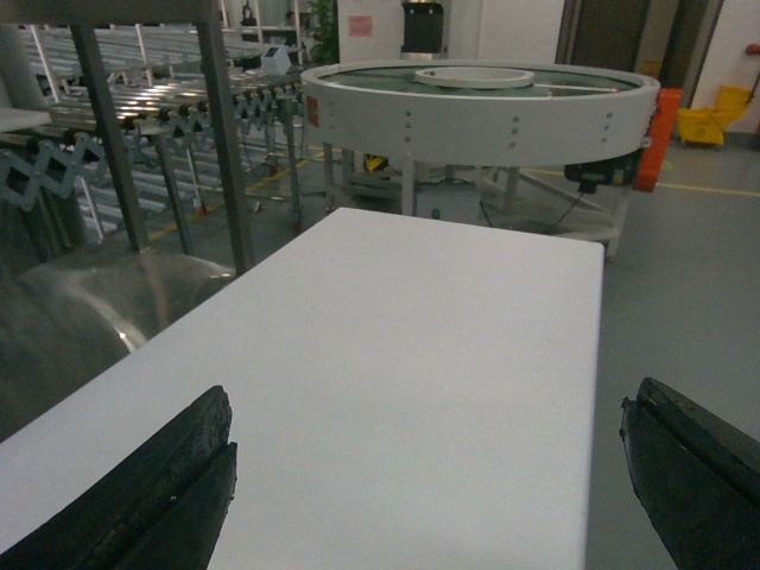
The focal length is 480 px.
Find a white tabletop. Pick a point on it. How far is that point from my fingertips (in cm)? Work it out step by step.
Where the fingertips would meet: at (432, 405), depth: about 10.0 cm
White tabletop: at (404, 344), depth: about 56.8 cm
Forward = object depth - fingertip depth = 56.8 - 10.0 = 46.8 cm
Right of the fingertips: about 0.7 cm
Down from the fingertips: about 3.4 cm
Distance = sqrt(forward^2 + right^2 + down^2) = sqrt(46.8^2 + 0.7^2 + 3.4^2) = 46.9 cm
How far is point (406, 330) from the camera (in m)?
0.59
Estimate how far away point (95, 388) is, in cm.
49.1
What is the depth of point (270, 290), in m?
0.68
